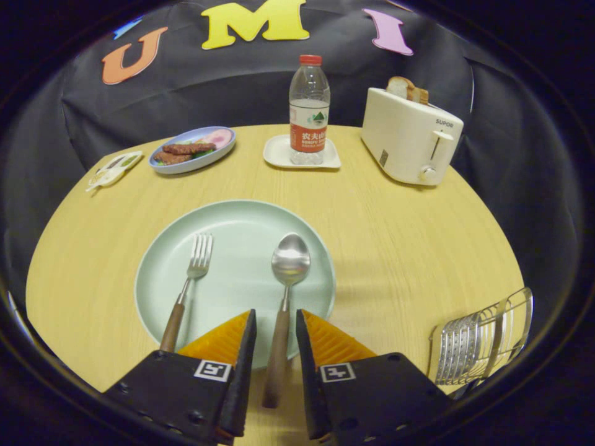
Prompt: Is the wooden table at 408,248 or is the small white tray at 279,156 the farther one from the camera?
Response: the small white tray

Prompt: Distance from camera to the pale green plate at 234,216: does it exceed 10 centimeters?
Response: yes

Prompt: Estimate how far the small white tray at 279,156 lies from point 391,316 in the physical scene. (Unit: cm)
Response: approximately 35.7 centimeters

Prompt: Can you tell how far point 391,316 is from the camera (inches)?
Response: approximately 6.7 inches

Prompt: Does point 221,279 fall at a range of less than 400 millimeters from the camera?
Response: yes

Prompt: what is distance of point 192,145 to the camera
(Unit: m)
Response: approximately 0.361 meters

